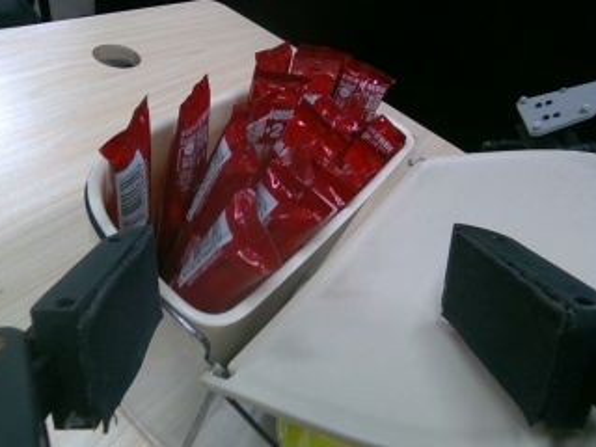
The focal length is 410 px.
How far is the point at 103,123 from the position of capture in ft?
1.111

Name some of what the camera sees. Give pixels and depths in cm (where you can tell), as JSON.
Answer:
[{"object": "flat white shelf", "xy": [444, 280]}, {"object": "red packets", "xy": [269, 176], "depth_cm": 13.5}]

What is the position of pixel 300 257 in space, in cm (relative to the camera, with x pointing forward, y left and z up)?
(13.2, -0.1, -1.1)

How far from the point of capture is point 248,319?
11.5cm

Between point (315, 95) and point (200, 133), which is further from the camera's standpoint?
point (315, 95)

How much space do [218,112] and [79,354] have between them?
129mm

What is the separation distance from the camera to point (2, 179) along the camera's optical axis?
0.873 ft

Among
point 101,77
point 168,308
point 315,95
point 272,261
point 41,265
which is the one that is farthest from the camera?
point 101,77

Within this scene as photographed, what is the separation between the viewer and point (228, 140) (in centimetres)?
13.5

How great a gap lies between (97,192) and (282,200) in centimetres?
5.8

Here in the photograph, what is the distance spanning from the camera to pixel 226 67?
1.564 ft

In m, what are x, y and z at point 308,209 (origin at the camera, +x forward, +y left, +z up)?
(0.132, -0.003, 0.005)

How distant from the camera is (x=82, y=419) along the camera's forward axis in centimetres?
6.5

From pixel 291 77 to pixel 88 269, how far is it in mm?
127

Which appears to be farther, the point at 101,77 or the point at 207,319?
the point at 101,77

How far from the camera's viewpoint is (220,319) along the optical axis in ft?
0.350

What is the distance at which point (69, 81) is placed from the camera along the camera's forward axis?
362 millimetres

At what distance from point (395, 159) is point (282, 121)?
0.186ft
